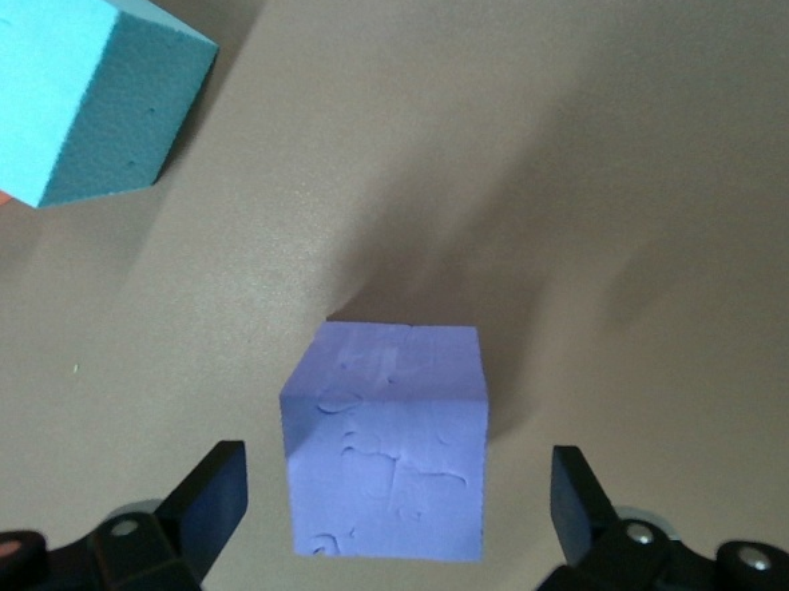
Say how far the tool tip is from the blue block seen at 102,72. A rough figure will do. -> 6 in.
